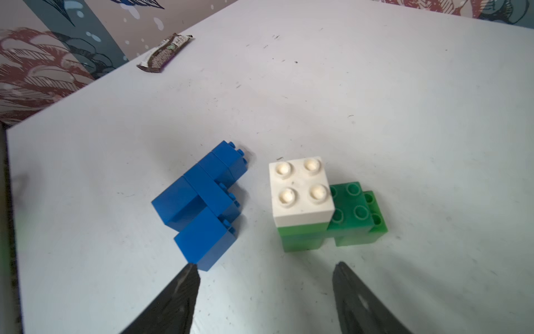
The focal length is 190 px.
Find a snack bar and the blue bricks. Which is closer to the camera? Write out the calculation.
Snack bar: pixel (164, 54), depth ≈ 38.6 cm
Blue bricks: pixel (202, 202), depth ≈ 19.2 cm
Depths: 19.2 < 38.6
Closer to the camera: blue bricks
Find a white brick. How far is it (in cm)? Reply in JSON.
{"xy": [301, 191], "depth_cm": 10.3}
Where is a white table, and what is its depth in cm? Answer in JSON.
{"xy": [404, 115], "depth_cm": 23.9}
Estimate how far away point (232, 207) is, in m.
0.18
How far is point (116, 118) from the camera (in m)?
0.32
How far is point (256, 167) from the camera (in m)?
0.23
